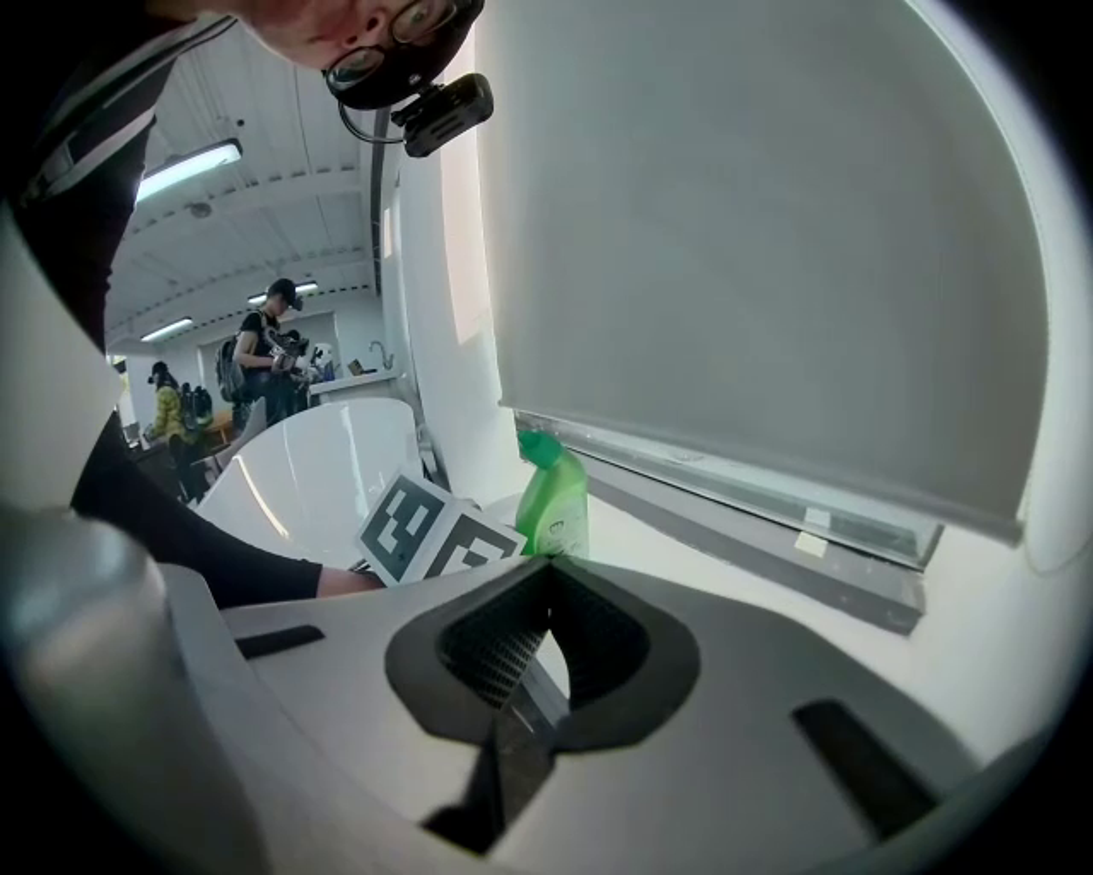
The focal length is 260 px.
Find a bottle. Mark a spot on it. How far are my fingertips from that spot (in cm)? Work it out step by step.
Where the fingertips would meet: pixel (532, 553), depth ≈ 10.7 cm
Bottle: pixel (552, 515), depth ≈ 24.5 cm
Forward = object depth - fingertip depth = 24.5 - 10.7 = 13.8 cm
Right of the fingertips ≈ 1.1 cm
Down from the fingertips ≈ 2.8 cm
Distance = √(forward² + right² + down²) = √(13.8² + 1.1² + 2.8²) = 14.1 cm
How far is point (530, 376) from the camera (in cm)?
47.0
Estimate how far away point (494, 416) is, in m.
0.629
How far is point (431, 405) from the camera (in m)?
0.592
